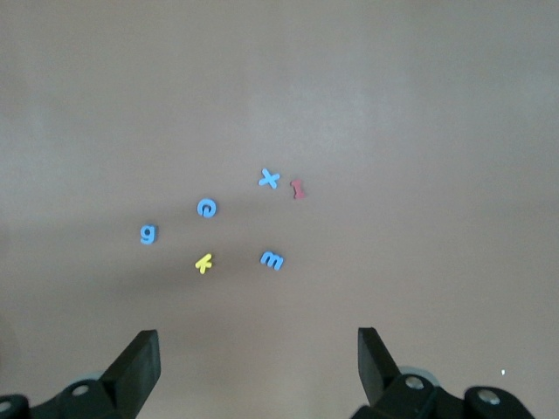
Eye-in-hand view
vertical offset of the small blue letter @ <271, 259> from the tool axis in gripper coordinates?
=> Down 7.6 centimetres.
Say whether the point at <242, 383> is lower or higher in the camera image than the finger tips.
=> Lower.
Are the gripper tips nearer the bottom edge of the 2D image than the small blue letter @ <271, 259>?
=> Yes.
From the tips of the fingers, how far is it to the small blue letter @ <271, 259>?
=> About 43.2 centimetres.
